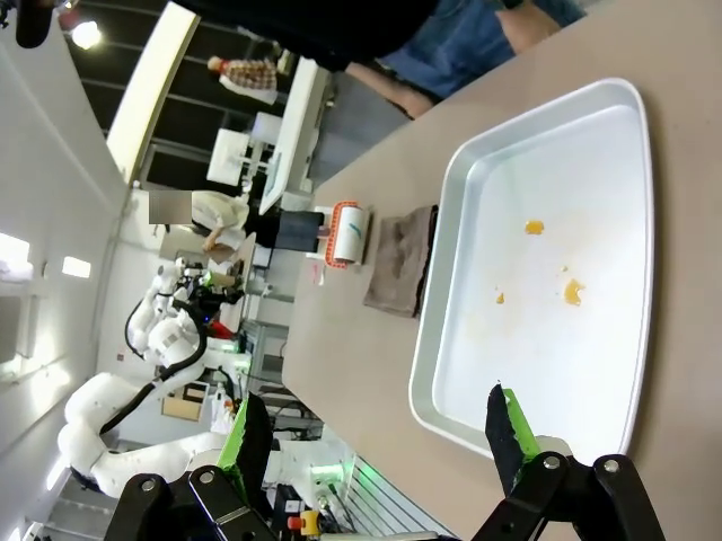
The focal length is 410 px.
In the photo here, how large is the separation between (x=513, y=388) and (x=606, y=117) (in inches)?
11.00

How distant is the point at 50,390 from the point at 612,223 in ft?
15.312

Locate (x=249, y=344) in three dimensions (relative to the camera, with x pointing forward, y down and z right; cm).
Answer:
(248.2, 40.6, -68.9)

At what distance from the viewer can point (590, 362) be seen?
0.990ft

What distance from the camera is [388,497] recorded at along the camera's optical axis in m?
0.756

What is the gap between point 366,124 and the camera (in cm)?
323.6

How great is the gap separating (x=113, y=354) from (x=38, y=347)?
7.853ft

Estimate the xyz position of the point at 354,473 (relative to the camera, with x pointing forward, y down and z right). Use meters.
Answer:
(0.902, 0.461, -0.015)

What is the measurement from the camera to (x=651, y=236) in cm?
24.7

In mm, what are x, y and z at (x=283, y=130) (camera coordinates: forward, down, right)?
(2170, -827, -429)

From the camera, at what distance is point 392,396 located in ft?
1.934

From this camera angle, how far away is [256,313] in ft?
9.462

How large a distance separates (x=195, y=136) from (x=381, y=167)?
5888 millimetres

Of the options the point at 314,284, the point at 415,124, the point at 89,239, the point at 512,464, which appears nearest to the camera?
the point at 512,464

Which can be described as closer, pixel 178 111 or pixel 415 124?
pixel 415 124

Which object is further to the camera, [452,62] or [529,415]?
[452,62]

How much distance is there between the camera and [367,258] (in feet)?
2.555

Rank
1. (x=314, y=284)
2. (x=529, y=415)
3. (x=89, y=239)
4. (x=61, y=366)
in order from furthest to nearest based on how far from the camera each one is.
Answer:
(x=89, y=239) → (x=61, y=366) → (x=314, y=284) → (x=529, y=415)

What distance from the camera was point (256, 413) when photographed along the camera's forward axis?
5.12 inches

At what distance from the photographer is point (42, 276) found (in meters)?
2.822

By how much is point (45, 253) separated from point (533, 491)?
154.11 inches

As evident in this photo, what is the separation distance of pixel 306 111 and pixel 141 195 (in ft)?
15.131

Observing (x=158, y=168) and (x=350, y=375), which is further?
(x=158, y=168)
